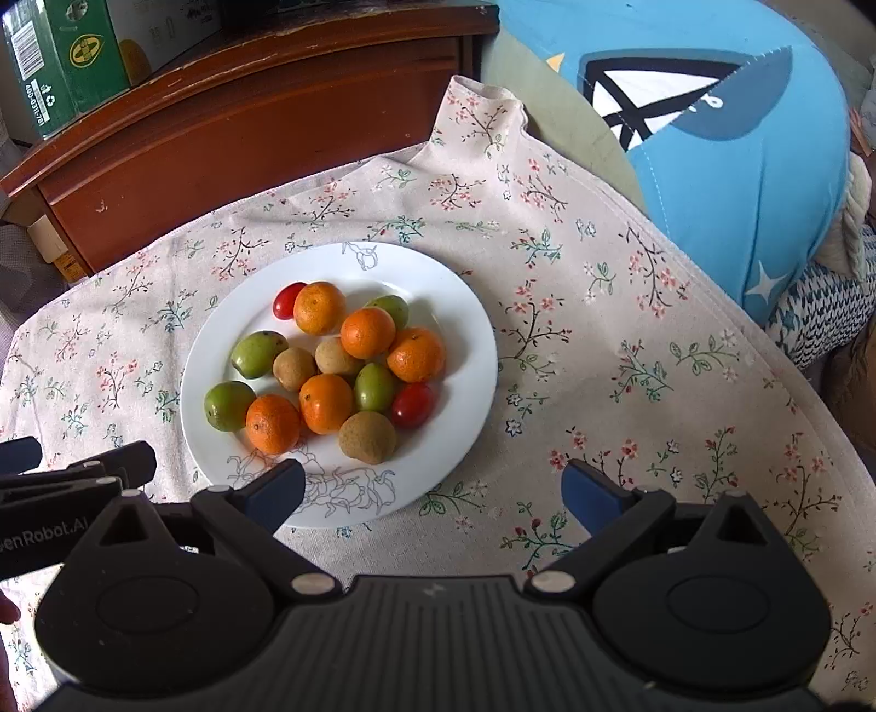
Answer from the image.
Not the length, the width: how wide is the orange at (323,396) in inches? ~1.1 inches.
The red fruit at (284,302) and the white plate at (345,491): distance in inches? ~5.3 inches.
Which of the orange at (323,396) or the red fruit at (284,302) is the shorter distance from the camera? The orange.
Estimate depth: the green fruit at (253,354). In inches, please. ~9.1 inches.
